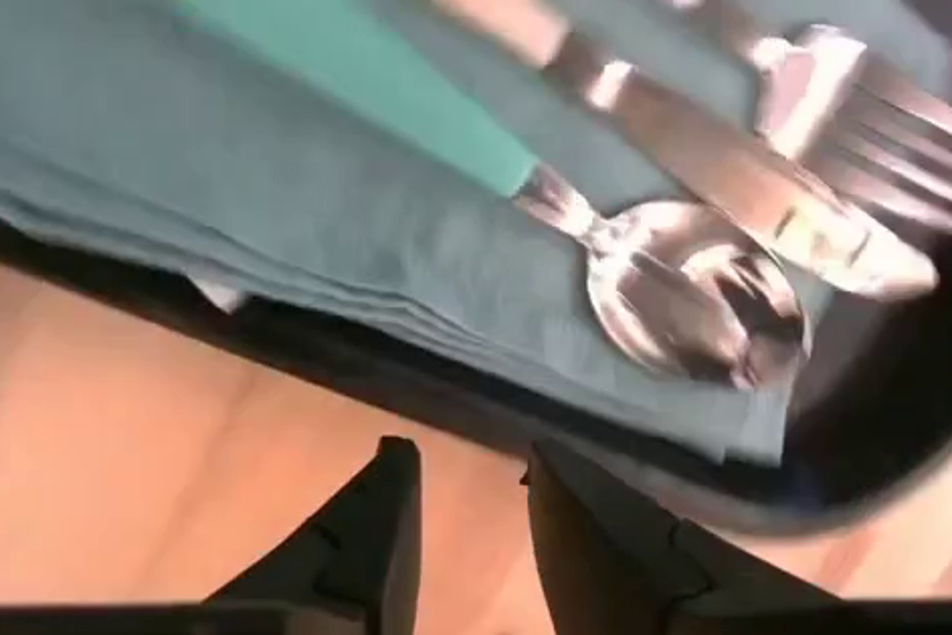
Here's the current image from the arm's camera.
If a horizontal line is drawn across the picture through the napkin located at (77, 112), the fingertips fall below it.
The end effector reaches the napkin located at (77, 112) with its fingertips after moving 71 mm to the left, 57 mm up and 23 mm forward.
